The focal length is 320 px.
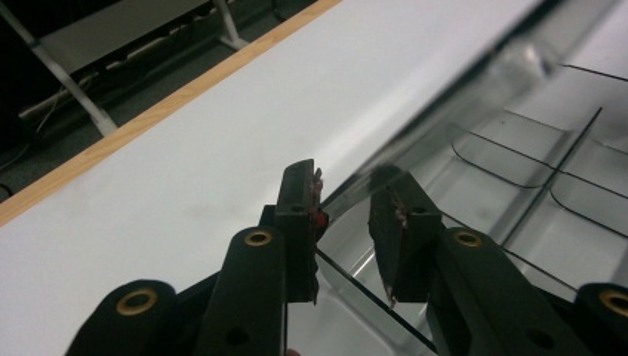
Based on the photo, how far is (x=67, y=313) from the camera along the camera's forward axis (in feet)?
0.642

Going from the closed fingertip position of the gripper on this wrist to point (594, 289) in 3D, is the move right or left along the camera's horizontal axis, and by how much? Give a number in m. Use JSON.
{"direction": "right", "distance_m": 0.043}

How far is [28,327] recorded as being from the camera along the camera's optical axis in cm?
19.5

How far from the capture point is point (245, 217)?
21.7cm

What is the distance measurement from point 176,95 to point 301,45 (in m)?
0.153

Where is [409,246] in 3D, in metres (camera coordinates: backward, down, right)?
(-0.079, 0.017, 0.023)

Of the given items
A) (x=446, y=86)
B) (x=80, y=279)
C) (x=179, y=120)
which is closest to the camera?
(x=80, y=279)

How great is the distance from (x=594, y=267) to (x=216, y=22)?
2.195 meters

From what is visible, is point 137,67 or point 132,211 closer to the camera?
point 132,211

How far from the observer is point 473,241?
7.3cm

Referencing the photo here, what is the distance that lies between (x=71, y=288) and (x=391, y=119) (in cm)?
25.2

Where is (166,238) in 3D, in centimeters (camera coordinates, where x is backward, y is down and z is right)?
(-21.8, 4.1, -10.1)

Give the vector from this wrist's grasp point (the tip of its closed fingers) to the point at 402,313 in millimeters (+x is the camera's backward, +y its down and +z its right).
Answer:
(-46, 60, 34)

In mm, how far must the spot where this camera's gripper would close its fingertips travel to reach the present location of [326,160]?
125

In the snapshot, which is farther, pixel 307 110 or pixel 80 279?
pixel 307 110

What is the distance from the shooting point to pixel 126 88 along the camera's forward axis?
5.497 feet

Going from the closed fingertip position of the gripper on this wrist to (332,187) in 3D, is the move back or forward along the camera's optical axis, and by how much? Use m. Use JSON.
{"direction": "forward", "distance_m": 0.106}

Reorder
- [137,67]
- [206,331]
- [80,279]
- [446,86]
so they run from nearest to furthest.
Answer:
[206,331] → [80,279] → [446,86] → [137,67]

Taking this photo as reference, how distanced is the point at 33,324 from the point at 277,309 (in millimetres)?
228

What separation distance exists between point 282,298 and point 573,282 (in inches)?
6.55

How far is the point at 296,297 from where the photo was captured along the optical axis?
0.271 ft

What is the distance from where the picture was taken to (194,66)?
1691 millimetres

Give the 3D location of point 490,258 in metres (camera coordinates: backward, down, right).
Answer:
(-0.066, 0.017, 0.036)

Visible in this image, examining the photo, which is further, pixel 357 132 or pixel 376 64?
pixel 376 64

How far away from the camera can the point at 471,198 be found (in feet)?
0.636

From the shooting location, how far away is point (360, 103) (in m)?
0.270

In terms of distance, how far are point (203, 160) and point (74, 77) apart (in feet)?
5.915
